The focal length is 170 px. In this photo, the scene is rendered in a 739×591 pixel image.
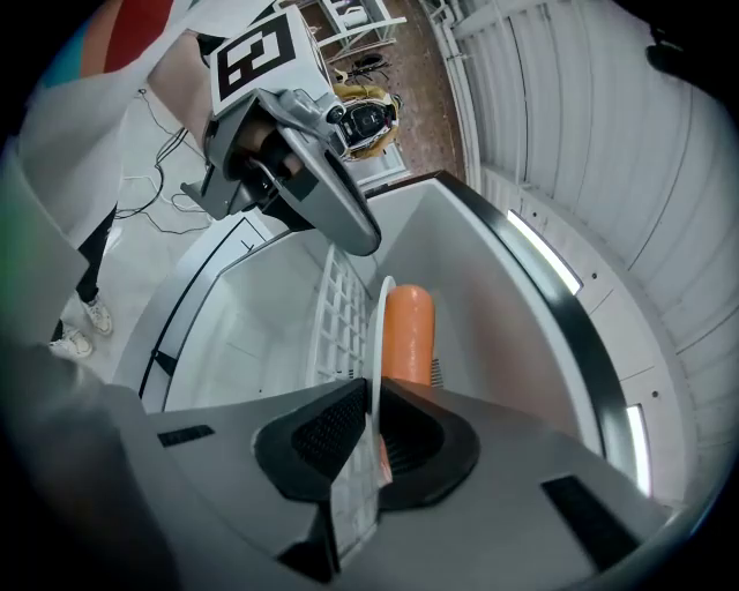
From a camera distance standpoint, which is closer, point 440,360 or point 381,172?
point 440,360

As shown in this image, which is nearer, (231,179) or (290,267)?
(231,179)

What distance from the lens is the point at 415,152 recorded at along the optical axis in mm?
2055

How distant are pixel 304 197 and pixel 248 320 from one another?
335 millimetres

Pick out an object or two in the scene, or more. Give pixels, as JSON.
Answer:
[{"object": "wire shelf", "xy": [335, 306]}, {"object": "white plate", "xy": [380, 324]}]

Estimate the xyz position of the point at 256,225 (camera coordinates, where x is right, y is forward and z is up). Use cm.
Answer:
(-36.2, 47.8, 22.2)

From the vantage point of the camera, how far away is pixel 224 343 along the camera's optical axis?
266 millimetres

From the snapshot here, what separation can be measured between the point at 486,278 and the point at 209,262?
50.4 centimetres

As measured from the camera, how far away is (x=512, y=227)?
10.9 centimetres

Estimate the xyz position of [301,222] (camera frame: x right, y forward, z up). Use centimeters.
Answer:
(-6.7, 15.8, 7.2)

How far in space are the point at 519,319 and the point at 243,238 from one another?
23.23 inches

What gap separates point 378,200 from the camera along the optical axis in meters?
0.208

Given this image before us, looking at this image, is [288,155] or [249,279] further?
[249,279]

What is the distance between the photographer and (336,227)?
116 mm

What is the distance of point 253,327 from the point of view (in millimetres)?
334

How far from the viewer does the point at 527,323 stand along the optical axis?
0.083 m

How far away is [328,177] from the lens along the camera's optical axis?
9.4 centimetres

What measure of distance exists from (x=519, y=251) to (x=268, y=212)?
0.709 ft
